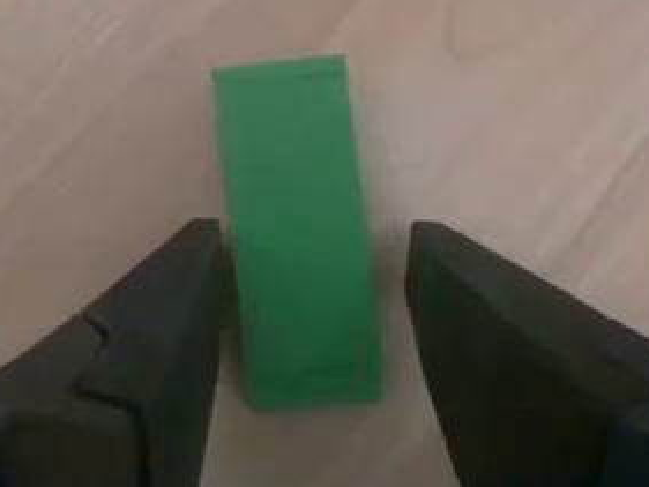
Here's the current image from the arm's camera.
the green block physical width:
1.5 centimeters.
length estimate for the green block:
3.9 centimeters.
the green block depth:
8.6 centimeters.
